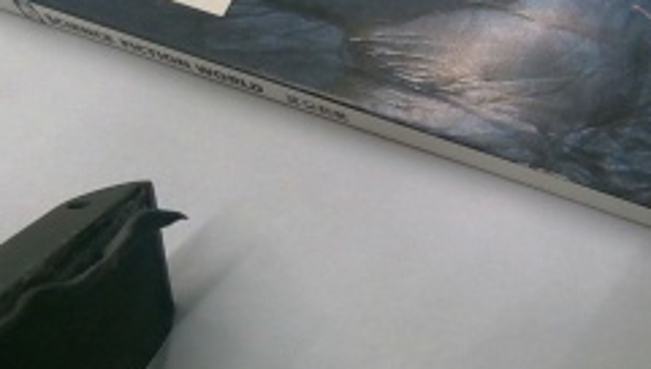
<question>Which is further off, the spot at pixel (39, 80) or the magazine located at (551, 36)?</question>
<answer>The spot at pixel (39, 80)</answer>
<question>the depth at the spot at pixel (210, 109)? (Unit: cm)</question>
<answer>11.7 centimeters</answer>
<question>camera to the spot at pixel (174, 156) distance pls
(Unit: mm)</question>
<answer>114 millimeters</answer>
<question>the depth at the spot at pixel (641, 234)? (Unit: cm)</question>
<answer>9.4 centimeters</answer>
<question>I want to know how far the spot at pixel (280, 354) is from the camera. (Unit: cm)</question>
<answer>9.6 centimeters</answer>
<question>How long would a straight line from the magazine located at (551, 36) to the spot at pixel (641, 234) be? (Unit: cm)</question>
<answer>4.0 centimeters</answer>
